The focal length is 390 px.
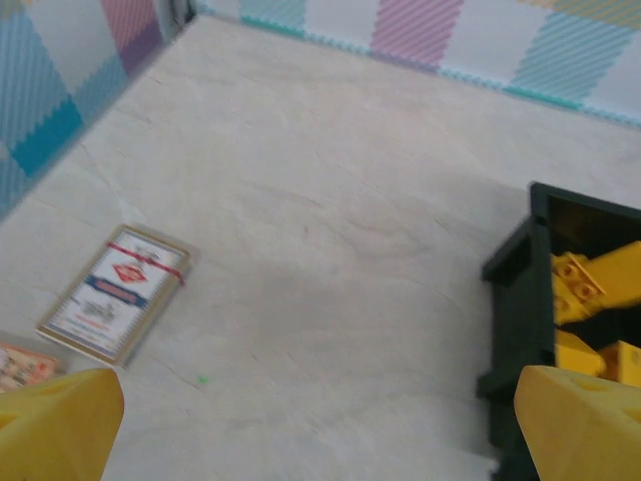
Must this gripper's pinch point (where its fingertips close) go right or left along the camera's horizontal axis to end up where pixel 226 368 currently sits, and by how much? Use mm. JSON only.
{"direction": "left", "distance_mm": 58}

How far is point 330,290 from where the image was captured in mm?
294

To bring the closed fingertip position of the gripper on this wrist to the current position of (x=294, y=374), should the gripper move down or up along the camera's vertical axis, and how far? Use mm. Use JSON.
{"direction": "down", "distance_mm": 52}

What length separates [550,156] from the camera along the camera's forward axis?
1.292ft

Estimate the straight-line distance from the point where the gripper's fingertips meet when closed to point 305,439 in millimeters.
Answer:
169

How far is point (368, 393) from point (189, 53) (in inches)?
15.55

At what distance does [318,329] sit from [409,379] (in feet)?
0.227

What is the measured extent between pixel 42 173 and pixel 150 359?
0.855 feet

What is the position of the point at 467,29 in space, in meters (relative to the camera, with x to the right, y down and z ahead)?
(0.168, -0.234, 0.430)

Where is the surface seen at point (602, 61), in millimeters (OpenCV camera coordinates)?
(308, -193, 416)

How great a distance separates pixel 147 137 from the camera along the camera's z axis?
0.359 metres

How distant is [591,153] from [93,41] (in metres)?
0.528

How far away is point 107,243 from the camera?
277mm

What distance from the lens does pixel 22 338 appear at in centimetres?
25.1

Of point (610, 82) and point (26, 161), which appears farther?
point (610, 82)

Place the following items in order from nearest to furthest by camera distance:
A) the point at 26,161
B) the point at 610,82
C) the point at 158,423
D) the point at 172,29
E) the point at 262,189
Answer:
the point at 158,423 < the point at 262,189 < the point at 26,161 < the point at 610,82 < the point at 172,29

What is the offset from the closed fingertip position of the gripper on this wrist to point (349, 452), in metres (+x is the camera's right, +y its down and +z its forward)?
(0.020, 0.092, 0.144)

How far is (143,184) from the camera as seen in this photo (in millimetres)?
330

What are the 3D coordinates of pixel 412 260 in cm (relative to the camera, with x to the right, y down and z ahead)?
(7.8, 1.5, 31.4)

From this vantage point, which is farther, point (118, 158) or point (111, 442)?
point (118, 158)

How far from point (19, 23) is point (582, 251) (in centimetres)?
48.1

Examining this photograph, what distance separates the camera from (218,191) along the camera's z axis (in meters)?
0.333

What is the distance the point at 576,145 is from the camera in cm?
40.6

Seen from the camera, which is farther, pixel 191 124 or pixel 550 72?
pixel 550 72

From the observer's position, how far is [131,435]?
0.231m

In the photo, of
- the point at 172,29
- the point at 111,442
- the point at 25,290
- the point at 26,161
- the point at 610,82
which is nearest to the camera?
the point at 111,442

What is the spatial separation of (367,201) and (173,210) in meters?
0.162
